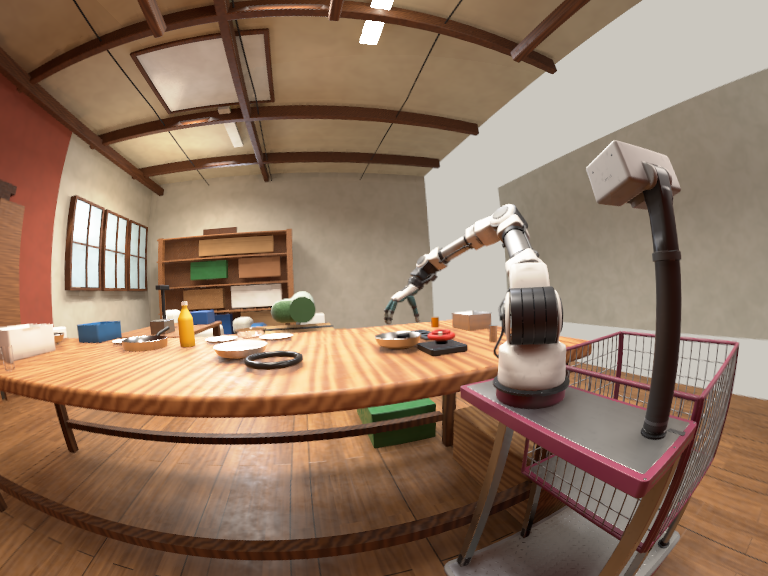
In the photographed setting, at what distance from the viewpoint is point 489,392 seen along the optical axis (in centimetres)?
63.2

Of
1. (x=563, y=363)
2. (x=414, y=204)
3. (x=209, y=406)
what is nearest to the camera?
(x=563, y=363)

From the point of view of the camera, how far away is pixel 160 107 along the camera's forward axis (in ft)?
10.380

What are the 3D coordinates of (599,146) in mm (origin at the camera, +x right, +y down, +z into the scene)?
(4823, -3167, 4893)

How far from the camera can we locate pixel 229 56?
2.426m

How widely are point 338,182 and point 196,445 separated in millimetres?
6810

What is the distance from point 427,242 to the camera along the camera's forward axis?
788.3cm

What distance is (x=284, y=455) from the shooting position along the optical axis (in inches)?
68.67

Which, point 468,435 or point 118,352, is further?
point 468,435

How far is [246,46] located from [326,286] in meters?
5.518

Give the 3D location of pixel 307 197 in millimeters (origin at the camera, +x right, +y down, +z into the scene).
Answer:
(-1925, -2278, 7080)

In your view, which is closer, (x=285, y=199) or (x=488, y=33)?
(x=488, y=33)

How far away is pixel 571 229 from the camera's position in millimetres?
6169

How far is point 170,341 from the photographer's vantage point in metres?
1.347

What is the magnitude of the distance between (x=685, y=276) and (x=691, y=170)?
75.48 inches

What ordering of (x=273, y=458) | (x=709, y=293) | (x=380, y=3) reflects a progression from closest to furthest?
(x=273, y=458) < (x=380, y=3) < (x=709, y=293)

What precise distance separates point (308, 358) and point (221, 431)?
68.65 inches

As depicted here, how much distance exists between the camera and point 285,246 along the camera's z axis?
644.2 cm

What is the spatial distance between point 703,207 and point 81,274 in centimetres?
1074.0

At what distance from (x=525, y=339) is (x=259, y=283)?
20.184 ft

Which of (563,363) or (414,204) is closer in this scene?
(563,363)

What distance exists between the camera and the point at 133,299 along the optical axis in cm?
521.0

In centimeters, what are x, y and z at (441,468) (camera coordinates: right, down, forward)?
(35.0, 109.8, 155.6)
